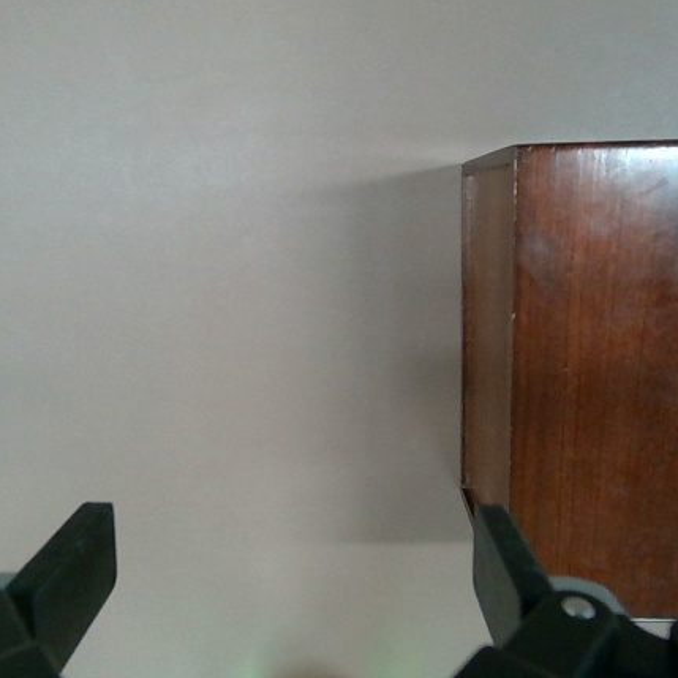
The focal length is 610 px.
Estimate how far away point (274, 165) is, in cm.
61.4
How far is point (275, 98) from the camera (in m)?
0.604
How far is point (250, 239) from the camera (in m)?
0.628
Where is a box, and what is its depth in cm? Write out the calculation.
Location: (661, 378)
Endpoints: (646, 143), (646, 613)
Size in pixels = 613 - 143 = 470 px
Physical size: about 33.7 cm
Depth = focal length * physical size / size in pixels = 610 * 33.7 / 470 = 43.7 cm
